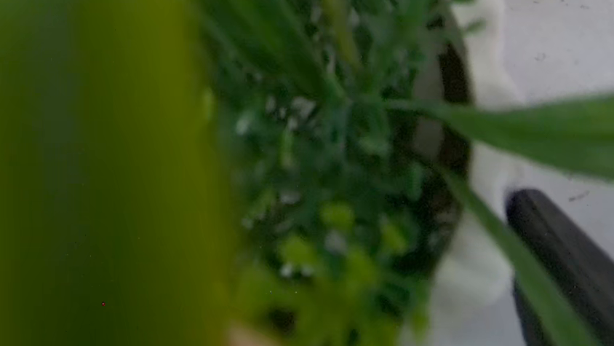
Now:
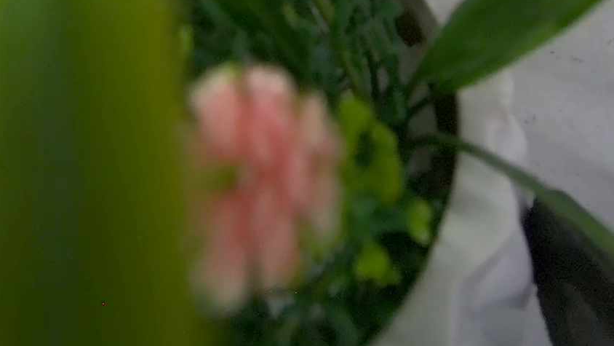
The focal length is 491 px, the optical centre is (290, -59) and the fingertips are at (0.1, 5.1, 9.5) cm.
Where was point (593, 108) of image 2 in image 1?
[597, 48]
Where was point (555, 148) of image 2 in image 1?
[561, 80]
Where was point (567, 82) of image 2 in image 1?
[574, 26]
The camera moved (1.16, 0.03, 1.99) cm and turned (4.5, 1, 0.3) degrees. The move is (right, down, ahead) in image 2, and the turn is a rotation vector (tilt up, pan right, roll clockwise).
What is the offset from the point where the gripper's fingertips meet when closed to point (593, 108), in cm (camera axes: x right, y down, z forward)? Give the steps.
Match in image 1: (597, 48)
Lens distortion: small, but non-square pixels can throw off triangulation
Estimated depth ≈ 14.1 cm
Right of the camera ≈ 8.7 cm
Down from the camera ≈ 4.5 cm
Offset = (right, down, depth) - fingertips = (8.7, 4.5, 14.1) - (0.1, 5.1, 9.5) = (8.6, -0.6, 4.6) cm
Between the fingers? no
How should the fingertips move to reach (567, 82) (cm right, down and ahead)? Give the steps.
Match in image 1: (574, 26)
Lens distortion: small, but non-square pixels can throw off triangulation
Estimated depth ≈ 14.7 cm
Right of the camera ≈ 8.3 cm
Down from the camera ≈ 3.9 cm
Offset = (right, down, depth) - fingertips = (8.3, 3.9, 14.7) - (0.1, 5.1, 9.5) = (8.2, -1.2, 5.2) cm
Between the fingers? no
